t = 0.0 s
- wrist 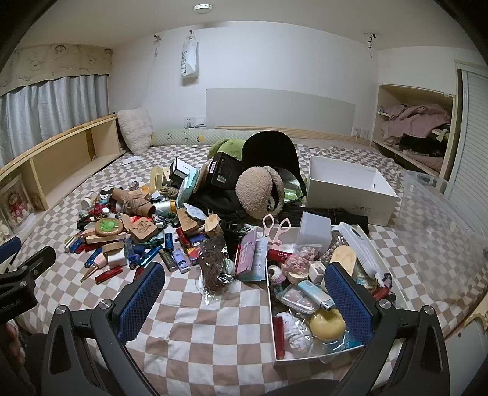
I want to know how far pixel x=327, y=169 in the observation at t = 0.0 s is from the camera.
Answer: 72.3 cm
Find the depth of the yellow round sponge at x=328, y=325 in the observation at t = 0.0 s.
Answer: 22.2 cm
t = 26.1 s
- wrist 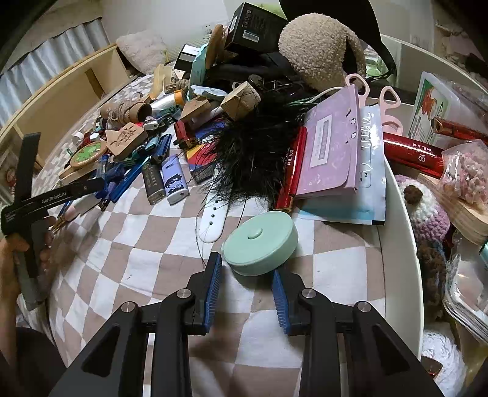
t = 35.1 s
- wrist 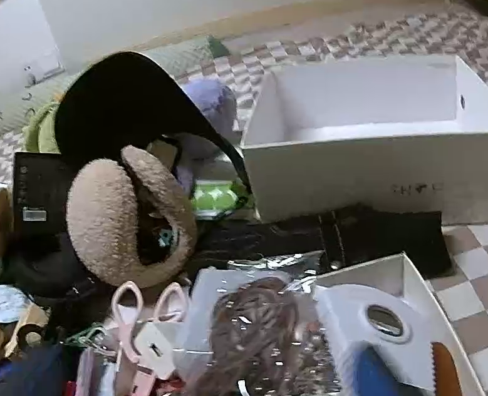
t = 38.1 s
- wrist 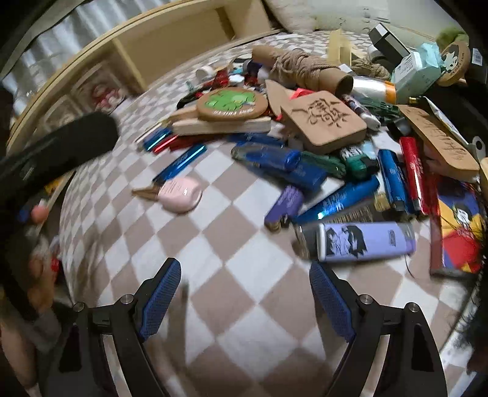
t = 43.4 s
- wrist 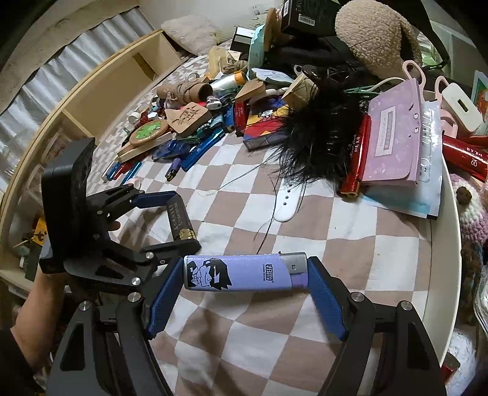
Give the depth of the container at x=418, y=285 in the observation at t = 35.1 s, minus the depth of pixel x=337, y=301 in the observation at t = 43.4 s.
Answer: 22.8 cm
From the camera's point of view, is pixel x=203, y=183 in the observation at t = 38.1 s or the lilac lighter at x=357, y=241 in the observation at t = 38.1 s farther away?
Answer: Pixel x=203, y=183 in the observation at t = 38.1 s
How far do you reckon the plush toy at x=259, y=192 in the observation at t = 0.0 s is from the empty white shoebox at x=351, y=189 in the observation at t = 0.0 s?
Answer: 27.4 cm
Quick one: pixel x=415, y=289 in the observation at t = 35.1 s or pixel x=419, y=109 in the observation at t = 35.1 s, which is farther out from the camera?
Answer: Pixel x=419, y=109 in the observation at t = 35.1 s
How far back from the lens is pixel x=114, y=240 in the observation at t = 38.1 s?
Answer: 17.9 cm
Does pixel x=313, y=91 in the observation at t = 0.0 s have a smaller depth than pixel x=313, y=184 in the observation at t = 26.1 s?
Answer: No
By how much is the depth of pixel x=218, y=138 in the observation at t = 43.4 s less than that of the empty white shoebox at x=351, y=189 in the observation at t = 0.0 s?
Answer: 23.2 cm
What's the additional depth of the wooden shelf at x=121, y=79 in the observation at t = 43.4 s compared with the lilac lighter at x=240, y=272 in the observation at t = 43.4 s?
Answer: 61.3 cm
